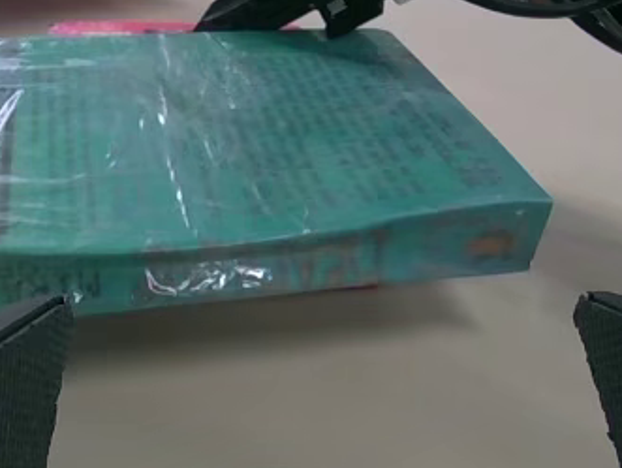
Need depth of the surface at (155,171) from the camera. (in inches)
Depth: 10.0 inches.
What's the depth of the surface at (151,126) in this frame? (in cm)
About 27.9 centimetres from the camera.
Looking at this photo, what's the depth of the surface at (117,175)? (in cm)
The surface at (117,175) sits about 24.8 centimetres away.
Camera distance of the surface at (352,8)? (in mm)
353 millimetres from the camera.
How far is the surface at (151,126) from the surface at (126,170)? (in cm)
It's about 3.3 centimetres.
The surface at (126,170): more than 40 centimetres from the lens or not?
No
